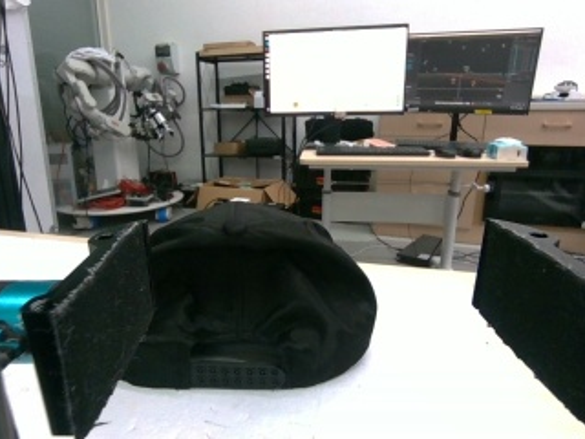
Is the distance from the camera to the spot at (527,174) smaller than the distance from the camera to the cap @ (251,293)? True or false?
false
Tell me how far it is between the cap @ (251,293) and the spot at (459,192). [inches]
roughly 70.2 in
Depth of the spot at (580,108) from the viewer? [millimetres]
That's 2239 mm.
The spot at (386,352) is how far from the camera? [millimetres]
The depth is 323 mm.
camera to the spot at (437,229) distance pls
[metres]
2.710 m.
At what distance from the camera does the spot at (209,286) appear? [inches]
Depth: 11.5 in.
